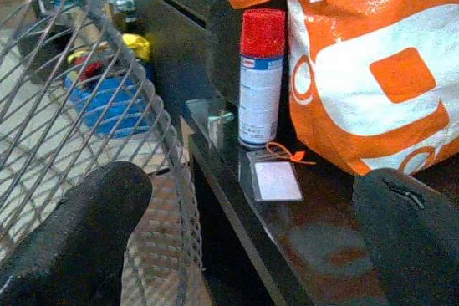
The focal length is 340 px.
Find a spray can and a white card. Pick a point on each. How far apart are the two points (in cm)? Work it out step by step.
Spray can: pixel (262, 41), depth ≈ 42.9 cm
White card: pixel (276, 175), depth ≈ 46.3 cm
Offset across the image ≈ 17.3 cm
Depth offset = 46.3 − 42.9 = 3.4 cm
Straight-line distance = √(offset across the image² + depth offset²) = √(17.3² + 3.4²) = 17.6 cm
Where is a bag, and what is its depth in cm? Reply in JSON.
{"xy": [387, 49], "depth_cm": 35.1}
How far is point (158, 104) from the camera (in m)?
0.199
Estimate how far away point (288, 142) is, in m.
0.521
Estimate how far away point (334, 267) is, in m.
0.353
